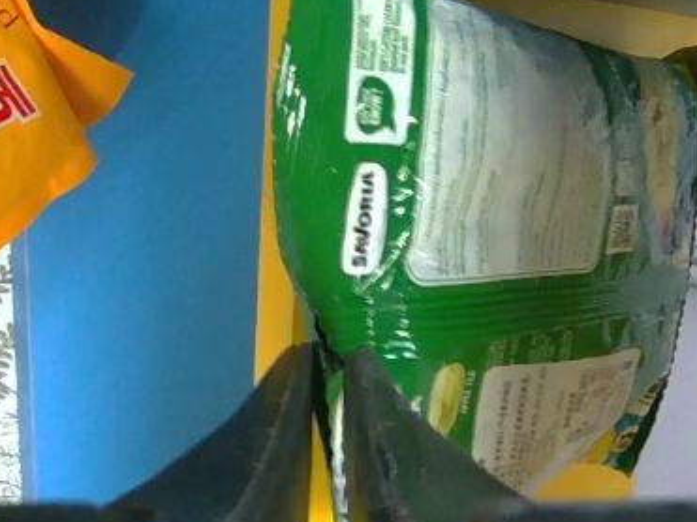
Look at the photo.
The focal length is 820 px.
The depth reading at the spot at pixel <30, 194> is 217 millimeters.
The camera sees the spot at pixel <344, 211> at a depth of 145 millimeters.
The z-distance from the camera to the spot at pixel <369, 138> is 145 millimeters.
